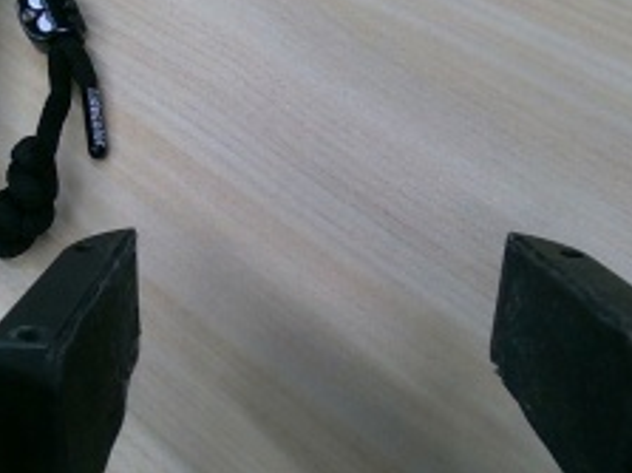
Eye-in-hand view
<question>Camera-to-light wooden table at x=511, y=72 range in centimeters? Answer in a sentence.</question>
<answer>The camera is 14.4 centimetres from the light wooden table at x=511, y=72.</answer>
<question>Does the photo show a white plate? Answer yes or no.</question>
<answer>no</answer>
